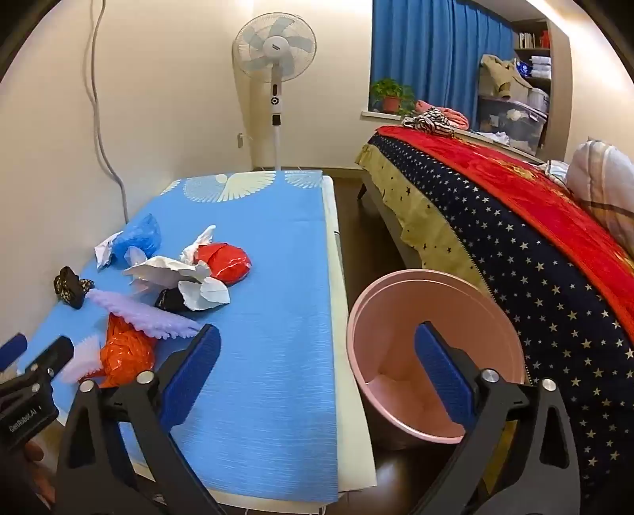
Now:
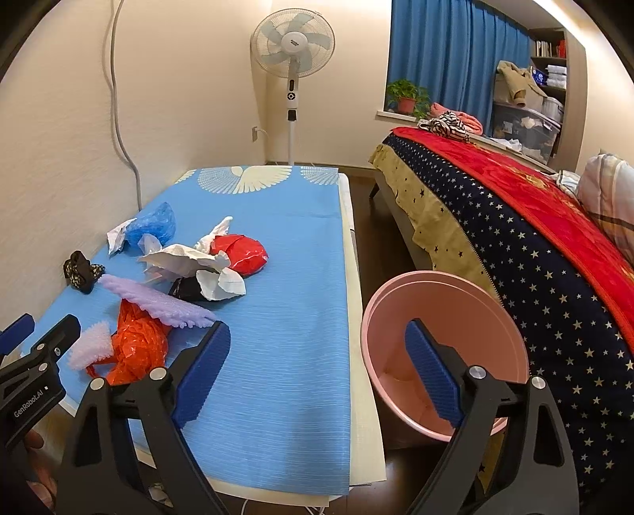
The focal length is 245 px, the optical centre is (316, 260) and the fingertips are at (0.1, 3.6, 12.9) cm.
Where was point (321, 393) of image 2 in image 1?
[305, 400]
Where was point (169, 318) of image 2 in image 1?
[152, 330]
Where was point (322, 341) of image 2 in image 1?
[305, 347]
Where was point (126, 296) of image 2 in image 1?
[113, 310]
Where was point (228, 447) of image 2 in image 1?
[214, 455]
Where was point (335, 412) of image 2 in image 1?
[321, 418]
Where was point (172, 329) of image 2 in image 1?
[157, 341]
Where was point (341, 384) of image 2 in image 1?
[326, 389]
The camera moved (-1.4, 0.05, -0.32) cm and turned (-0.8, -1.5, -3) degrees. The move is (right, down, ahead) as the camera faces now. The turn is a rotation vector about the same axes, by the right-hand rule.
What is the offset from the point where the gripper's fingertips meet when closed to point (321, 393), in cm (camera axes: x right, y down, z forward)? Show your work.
Match in image 1: (305, 400)
Lens distortion: too large to triangulate
Depth ≈ 17.9 cm
Right of the camera ≈ 0.4 cm
Down from the camera ≈ 10.9 cm
From the fingertips = (right, down, depth) - fingertips = (0.4, 10.9, 17.9) - (0.1, 3.6, 12.9) = (0.3, 7.3, 5.0) cm
Between the fingers? no
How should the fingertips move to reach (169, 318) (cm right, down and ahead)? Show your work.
Match in image 1: (152, 330)
Lens distortion: too large to triangulate
Depth ≈ 18.1 cm
Right of the camera ≈ -12.8 cm
Down from the camera ≈ 5.1 cm
From the fingertips = (right, down, depth) - fingertips = (-12.8, 5.1, 18.1) - (0.1, 3.6, 12.9) = (-12.9, 1.5, 5.2) cm
Between the fingers? no
